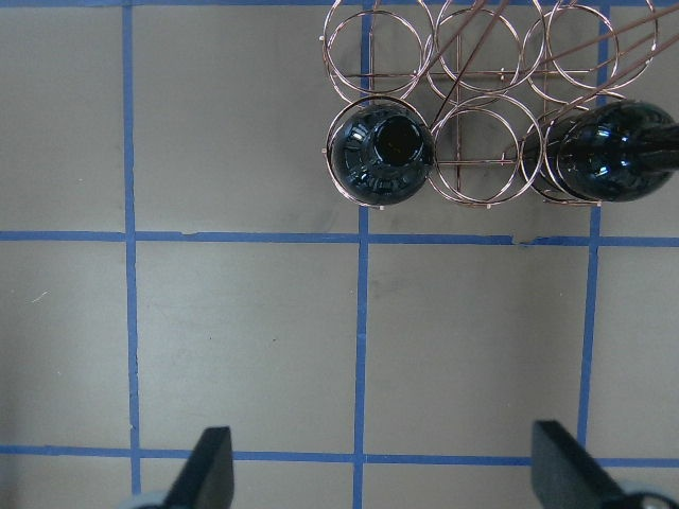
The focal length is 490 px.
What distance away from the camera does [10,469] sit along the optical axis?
54.4cm

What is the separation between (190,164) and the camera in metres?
0.508

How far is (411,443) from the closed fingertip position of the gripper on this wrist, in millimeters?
405

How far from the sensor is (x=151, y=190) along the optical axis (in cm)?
51.1

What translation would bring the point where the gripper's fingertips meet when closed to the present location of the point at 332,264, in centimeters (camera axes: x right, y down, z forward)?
(-2.5, -4.6, 35.5)

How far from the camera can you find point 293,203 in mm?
510

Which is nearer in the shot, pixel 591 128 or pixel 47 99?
pixel 591 128

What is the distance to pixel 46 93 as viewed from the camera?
1.653 feet

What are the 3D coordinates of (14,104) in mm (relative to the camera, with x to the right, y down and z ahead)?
(-344, -153, 506)

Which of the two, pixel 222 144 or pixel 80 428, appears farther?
pixel 80 428

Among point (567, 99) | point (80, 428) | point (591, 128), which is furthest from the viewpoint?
point (80, 428)

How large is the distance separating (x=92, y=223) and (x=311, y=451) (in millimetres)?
338

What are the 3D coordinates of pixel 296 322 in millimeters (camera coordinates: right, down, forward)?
(-53, 76, 522)

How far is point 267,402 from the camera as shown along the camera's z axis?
1.741 feet

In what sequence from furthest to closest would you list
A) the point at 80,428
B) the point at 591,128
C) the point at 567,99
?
the point at 80,428 > the point at 567,99 > the point at 591,128

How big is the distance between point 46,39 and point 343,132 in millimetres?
365

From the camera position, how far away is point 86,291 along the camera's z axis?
1.716 ft

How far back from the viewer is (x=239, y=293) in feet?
1.706

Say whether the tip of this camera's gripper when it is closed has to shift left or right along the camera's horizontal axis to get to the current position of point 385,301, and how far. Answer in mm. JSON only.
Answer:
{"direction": "right", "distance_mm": 31}

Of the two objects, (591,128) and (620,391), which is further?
(620,391)

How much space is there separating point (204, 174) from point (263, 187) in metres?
0.063

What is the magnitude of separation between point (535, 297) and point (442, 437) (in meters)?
0.180

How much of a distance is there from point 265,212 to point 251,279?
0.072 m

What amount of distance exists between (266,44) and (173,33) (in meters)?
0.095

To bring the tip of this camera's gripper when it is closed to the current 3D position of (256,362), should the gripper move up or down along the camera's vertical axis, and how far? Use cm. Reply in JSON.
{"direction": "down", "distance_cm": 5.9}

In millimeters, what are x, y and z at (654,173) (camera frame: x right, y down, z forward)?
(195, -49, 310)

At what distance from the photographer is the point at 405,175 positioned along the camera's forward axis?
33.0 cm
